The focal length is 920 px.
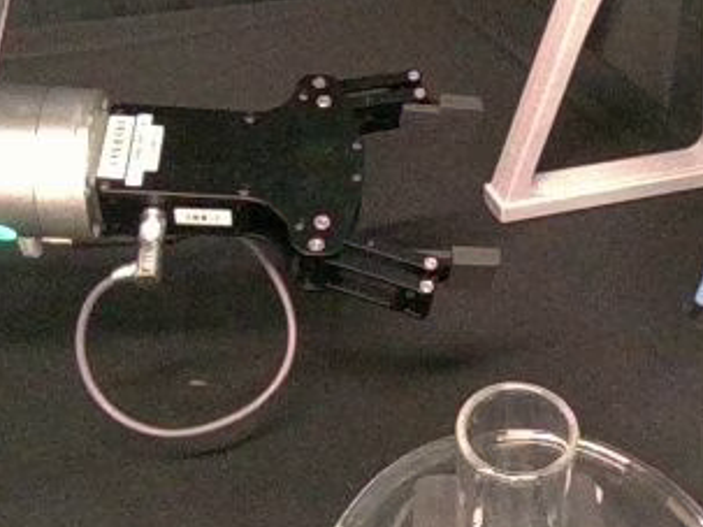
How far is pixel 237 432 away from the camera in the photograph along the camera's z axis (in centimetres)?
39.1

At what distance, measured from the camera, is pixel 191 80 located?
66.1 cm

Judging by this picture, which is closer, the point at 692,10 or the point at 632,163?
the point at 632,163

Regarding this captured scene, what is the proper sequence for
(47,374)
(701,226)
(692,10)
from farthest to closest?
(692,10)
(701,226)
(47,374)

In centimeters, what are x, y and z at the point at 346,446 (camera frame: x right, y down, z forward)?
(-0.1, 7.6, 38.5)

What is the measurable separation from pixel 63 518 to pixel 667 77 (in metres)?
0.695

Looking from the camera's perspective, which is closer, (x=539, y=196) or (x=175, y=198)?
(x=175, y=198)

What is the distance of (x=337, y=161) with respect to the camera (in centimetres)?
35.0

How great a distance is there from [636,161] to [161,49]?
36.6 centimetres

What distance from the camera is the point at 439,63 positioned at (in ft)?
2.216

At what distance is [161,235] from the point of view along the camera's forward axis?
33.5 centimetres

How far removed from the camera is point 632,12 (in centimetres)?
81.3

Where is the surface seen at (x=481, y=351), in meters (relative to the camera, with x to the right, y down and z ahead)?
(0.062, 0.041, 0.430)

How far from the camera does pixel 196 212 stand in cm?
34.1

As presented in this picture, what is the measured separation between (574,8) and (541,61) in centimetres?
3.6

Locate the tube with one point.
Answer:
(511, 458)

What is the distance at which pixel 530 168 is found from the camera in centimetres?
50.1

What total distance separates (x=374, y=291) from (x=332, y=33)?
1.398 ft
